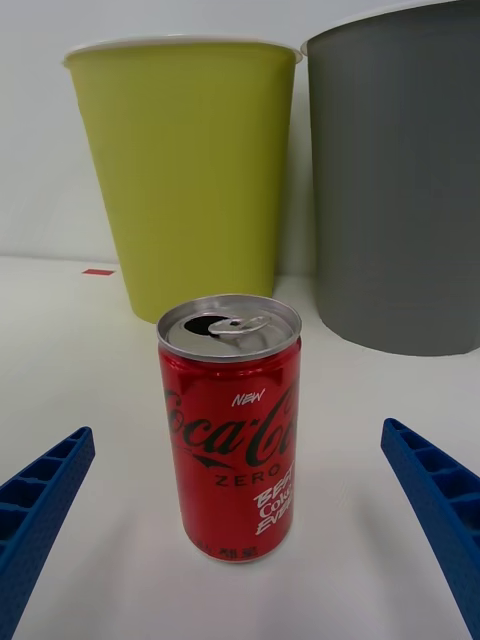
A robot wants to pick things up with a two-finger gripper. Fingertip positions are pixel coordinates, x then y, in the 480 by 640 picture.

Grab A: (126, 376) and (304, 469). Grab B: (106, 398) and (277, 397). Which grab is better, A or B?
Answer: A

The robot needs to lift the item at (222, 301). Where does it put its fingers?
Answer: [[137, 395], [323, 386]]

